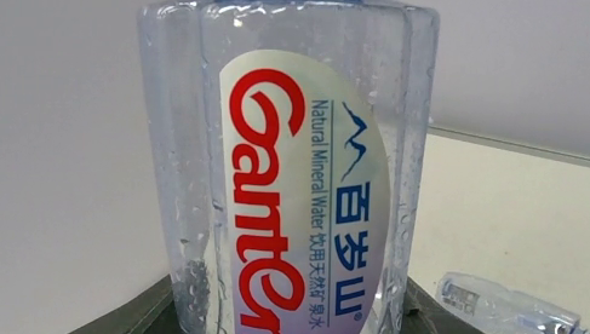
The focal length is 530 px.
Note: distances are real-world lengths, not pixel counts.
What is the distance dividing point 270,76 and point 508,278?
659 mm

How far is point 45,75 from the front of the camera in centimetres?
63.3

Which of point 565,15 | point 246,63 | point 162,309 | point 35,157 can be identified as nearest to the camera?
point 246,63

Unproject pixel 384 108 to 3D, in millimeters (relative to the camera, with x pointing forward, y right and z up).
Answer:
(82, 14, 9)

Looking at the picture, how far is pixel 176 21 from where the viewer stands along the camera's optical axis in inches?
3.21

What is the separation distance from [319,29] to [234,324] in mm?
50

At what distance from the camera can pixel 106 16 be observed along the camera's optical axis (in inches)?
26.36

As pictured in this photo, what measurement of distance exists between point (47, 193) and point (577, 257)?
677 mm

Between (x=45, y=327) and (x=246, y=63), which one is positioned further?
(x=45, y=327)

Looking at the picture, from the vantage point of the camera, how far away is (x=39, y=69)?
0.626m

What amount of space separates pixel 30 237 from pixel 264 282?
66.3 centimetres

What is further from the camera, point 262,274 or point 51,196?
point 51,196

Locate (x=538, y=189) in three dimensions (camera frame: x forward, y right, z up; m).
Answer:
(0.775, 0.366, -0.034)

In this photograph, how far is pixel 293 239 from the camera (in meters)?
0.082

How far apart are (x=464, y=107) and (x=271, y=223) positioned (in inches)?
38.07

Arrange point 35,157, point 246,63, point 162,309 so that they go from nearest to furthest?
point 246,63 < point 162,309 < point 35,157

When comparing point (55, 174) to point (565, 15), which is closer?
point (55, 174)

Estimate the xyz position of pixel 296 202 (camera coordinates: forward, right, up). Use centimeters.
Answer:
(8.0, 0.0, -0.6)

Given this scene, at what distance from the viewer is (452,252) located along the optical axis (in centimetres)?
71.8

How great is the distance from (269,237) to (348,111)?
2.3 centimetres

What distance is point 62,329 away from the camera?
713 mm

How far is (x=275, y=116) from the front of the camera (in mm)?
77

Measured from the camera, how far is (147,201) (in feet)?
2.526
